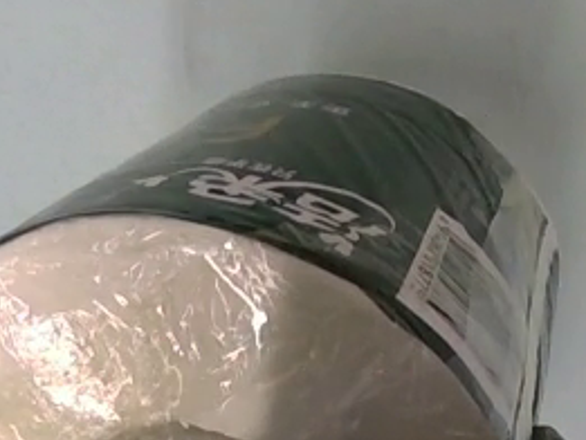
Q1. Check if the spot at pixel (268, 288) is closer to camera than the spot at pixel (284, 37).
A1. yes

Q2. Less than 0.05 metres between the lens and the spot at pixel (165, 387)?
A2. no

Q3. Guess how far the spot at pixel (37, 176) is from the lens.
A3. about 0.327 metres

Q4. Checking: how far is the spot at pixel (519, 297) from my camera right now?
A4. about 0.147 metres

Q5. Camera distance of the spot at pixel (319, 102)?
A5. about 0.168 metres

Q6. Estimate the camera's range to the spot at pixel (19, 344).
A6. about 0.125 metres

